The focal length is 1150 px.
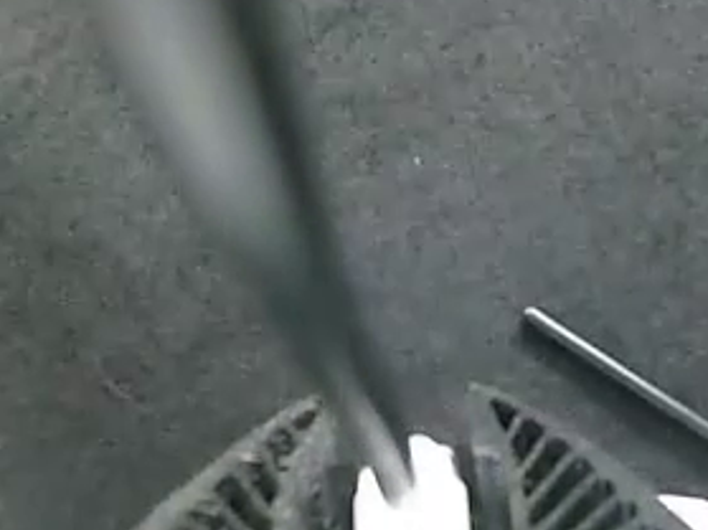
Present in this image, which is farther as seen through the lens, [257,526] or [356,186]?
[356,186]

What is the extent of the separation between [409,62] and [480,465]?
0.078 m

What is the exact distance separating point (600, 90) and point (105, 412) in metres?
0.088

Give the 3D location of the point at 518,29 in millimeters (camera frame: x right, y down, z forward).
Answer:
(26, -37, 180)

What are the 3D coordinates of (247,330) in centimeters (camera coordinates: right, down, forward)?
(-1.5, 1.0, 16.9)

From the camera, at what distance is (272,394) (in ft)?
0.547

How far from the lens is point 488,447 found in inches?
4.91

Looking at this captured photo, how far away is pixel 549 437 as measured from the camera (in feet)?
0.397

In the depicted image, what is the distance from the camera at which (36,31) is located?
183 millimetres

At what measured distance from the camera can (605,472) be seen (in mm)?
113

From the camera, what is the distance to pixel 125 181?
0.578 ft

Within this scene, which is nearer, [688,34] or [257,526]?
[257,526]

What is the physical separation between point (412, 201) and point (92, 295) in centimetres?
4.8

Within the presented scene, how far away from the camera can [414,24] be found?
18.1 centimetres

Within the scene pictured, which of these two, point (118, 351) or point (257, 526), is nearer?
point (257, 526)

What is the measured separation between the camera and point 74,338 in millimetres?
170

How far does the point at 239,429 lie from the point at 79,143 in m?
0.050

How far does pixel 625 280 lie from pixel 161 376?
69 millimetres

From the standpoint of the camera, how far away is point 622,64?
0.178m

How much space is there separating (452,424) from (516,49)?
6.0cm

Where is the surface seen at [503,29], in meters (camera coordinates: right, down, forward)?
(0.023, -0.037, 0.180)
